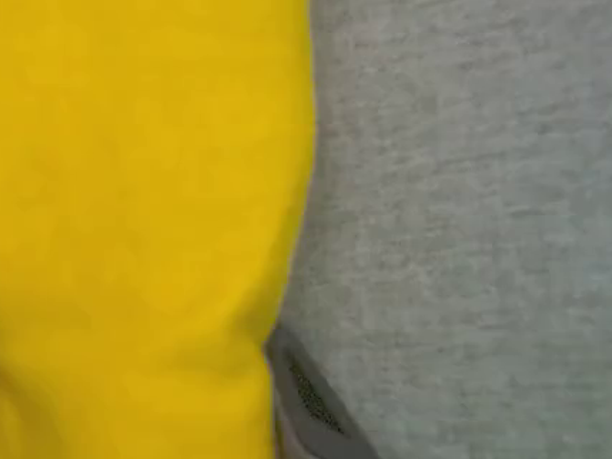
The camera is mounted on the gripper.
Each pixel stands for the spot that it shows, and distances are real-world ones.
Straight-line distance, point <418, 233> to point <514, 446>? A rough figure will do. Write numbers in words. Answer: three centimetres
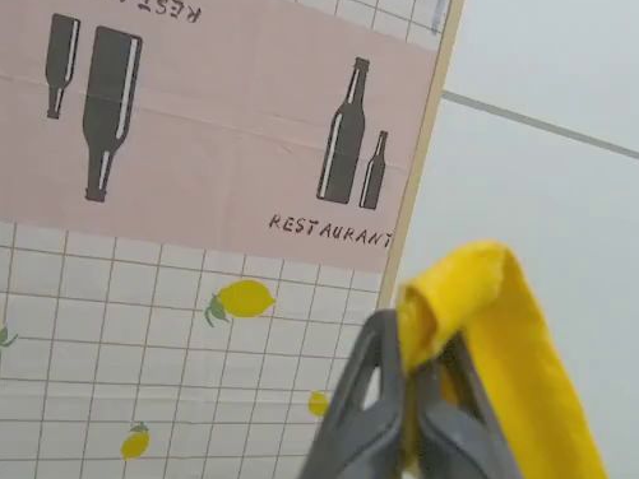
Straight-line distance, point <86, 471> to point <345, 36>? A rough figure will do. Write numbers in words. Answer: sixty-two centimetres
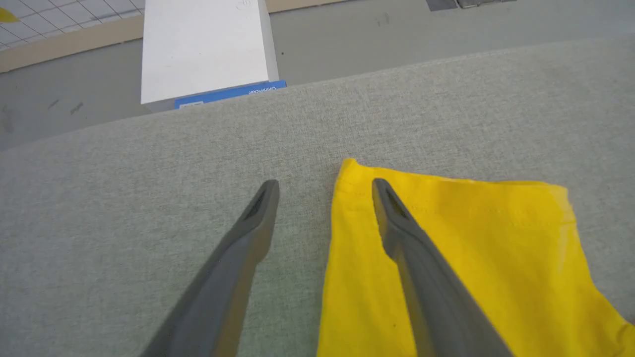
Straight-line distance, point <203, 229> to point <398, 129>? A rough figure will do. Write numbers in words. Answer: fifteen centimetres
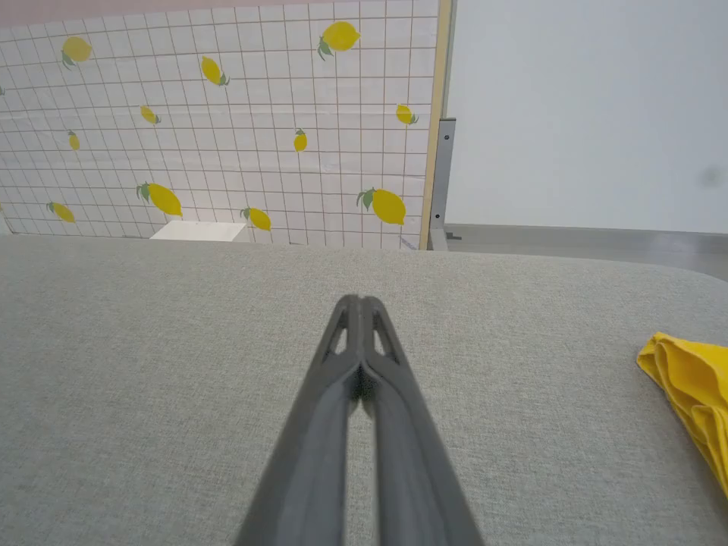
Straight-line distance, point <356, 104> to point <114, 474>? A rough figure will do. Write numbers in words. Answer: seventy-seven centimetres
